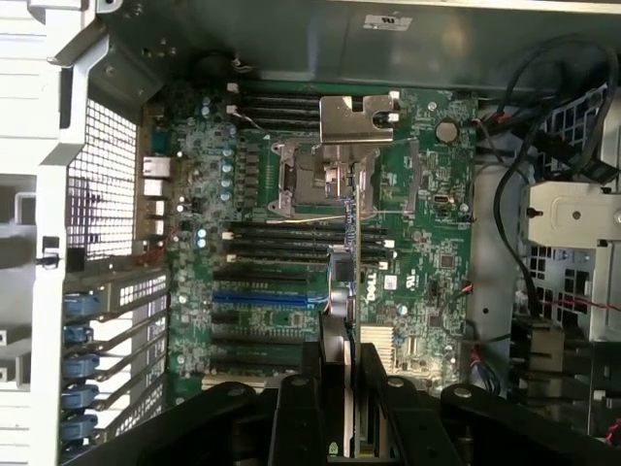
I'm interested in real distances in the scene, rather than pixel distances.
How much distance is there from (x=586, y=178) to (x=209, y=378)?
0.36 m

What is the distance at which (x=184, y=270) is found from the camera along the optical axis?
0.36 meters

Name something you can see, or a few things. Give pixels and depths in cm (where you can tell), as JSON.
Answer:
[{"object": "motherboard", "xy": [426, 232], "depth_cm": 36.0}, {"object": "gpu", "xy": [344, 291]}]

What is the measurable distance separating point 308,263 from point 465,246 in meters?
0.15

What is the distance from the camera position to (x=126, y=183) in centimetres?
31.1

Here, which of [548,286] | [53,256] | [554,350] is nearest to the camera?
[53,256]

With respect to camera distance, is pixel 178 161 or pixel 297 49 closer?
pixel 297 49

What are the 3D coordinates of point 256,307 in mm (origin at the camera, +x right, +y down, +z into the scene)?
(-51, 66, 364)

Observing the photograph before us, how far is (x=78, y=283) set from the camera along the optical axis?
24.9 centimetres

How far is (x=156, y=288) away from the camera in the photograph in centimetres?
33.3

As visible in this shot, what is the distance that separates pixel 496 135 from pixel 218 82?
271mm

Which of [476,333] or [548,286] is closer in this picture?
[548,286]

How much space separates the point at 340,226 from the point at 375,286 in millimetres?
66

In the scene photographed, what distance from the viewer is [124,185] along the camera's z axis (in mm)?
307

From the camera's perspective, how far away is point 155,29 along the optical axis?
269 millimetres

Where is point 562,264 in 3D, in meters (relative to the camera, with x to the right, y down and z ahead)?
(0.210, 0.023, 0.315)

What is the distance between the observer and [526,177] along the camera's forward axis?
364mm

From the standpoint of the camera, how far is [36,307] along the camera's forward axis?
214 mm
